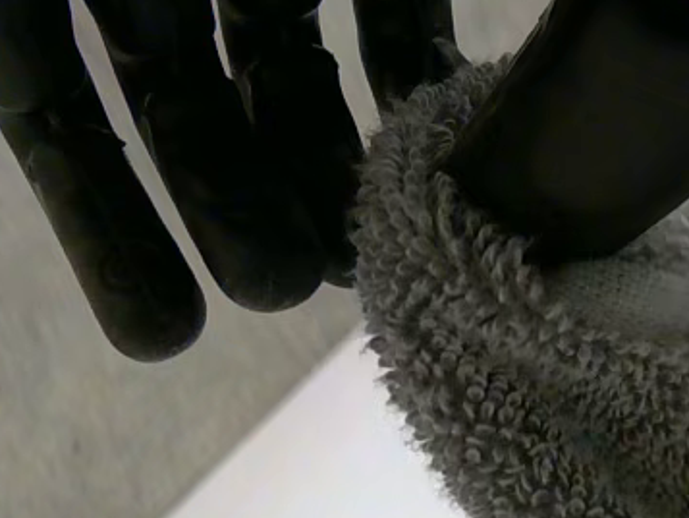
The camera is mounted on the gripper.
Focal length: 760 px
Q1. Looking at this photo, what's the depth of pixel x=62, y=302, in mm?
A1. 642 mm

Q2. What depth would a depth sensor at the camera report for pixel x=93, y=414, in mm?
A2. 644 mm

Q3. What's the depth of pixel x=236, y=430 in this frame, in mm?
A3. 698 mm

